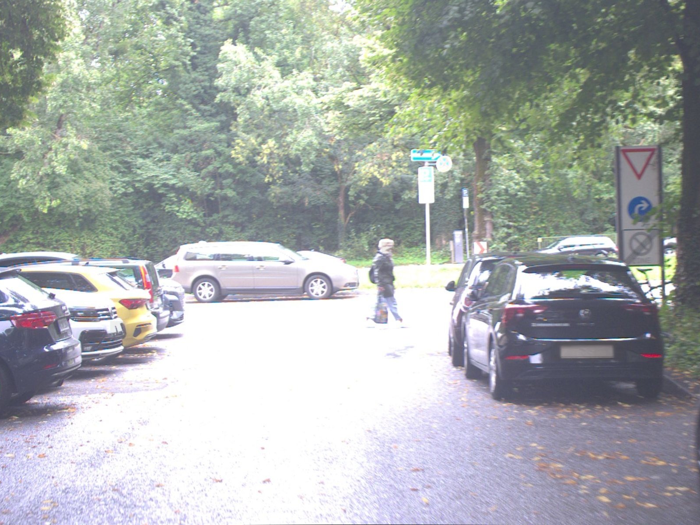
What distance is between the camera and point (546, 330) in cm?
1461

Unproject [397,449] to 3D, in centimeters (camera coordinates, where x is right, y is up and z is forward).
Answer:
(35, -136, 1098)

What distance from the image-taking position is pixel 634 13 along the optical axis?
21691mm

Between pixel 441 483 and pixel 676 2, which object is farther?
pixel 676 2

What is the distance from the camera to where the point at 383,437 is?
39.2 feet

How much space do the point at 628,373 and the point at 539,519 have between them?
21.0ft

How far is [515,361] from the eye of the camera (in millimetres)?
14302

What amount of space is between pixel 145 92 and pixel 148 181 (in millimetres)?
6713

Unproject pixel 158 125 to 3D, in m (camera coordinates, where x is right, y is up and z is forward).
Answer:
(-9.96, 7.08, 78.00)

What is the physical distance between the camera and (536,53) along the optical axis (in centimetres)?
2070

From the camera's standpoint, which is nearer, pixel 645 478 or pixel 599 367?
pixel 645 478

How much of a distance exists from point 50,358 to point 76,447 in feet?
8.81

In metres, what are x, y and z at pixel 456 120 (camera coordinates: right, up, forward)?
(1.95, 2.57, 27.35)

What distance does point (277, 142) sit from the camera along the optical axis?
77.9 m

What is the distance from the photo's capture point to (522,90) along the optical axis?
78.4ft

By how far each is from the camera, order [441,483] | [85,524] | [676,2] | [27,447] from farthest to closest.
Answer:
[676,2] > [27,447] > [441,483] > [85,524]

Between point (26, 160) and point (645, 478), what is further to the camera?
point (26, 160)

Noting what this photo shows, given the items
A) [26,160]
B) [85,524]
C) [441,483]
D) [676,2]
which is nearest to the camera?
[85,524]

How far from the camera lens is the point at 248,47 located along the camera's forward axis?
6949 cm

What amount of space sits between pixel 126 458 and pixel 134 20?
61.5 meters

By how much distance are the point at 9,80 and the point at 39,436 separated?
11301mm

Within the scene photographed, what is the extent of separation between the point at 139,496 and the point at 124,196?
64.3m

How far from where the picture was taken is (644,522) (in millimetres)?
8107
